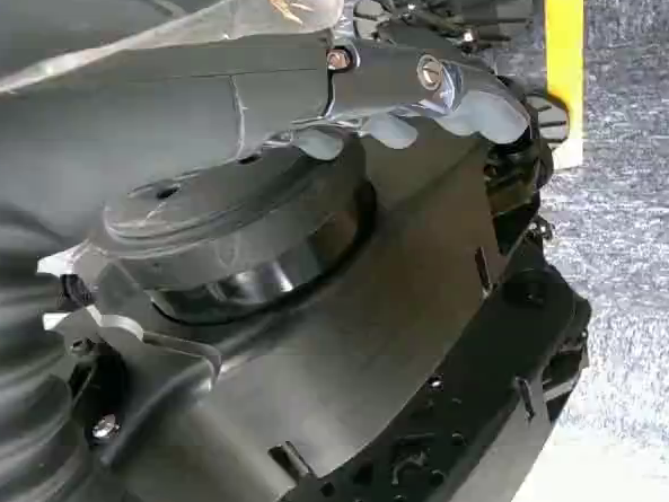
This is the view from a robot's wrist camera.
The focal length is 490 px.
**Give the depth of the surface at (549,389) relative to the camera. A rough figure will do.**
Around 34 centimetres.

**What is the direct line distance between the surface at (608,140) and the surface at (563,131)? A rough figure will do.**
Best guess: 6 centimetres.

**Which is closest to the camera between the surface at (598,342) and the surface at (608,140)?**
It's the surface at (608,140).

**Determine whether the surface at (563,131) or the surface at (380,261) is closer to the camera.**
It looks like the surface at (380,261) is nearer.

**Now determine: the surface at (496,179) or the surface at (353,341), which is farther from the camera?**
The surface at (496,179) is further.

